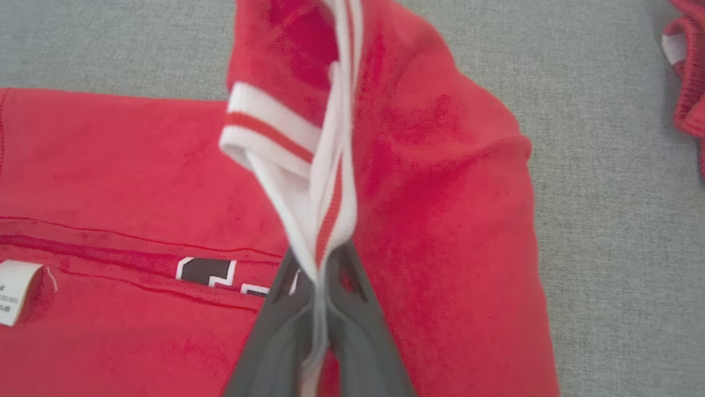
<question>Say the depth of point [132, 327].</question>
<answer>~17.7 cm.</answer>
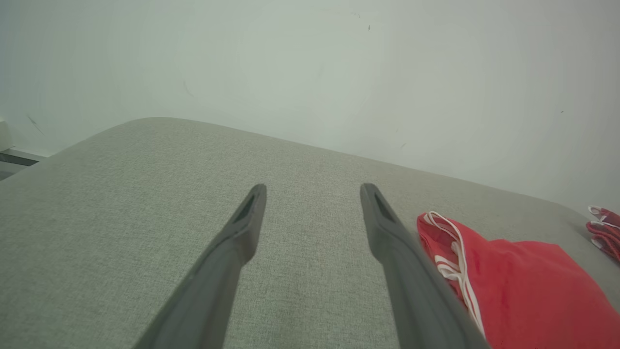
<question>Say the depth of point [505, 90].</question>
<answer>~56.3 cm.</answer>
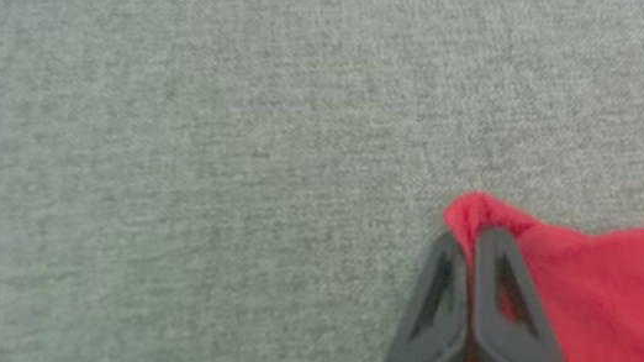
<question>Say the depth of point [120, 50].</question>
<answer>~12.1 cm.</answer>
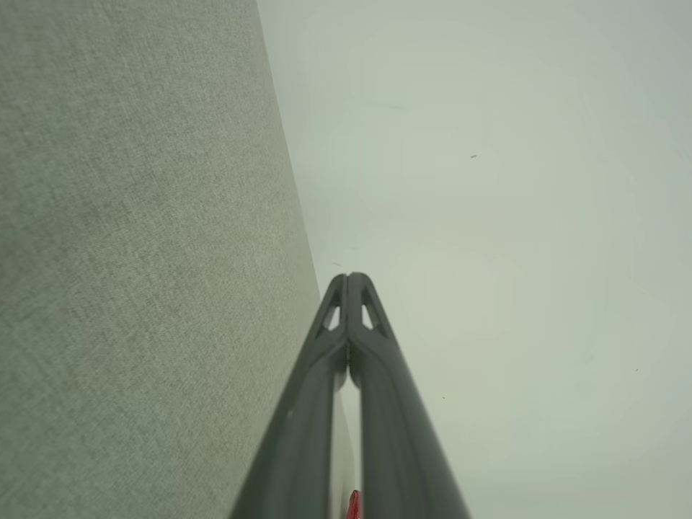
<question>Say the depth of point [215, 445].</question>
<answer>~22.8 cm.</answer>
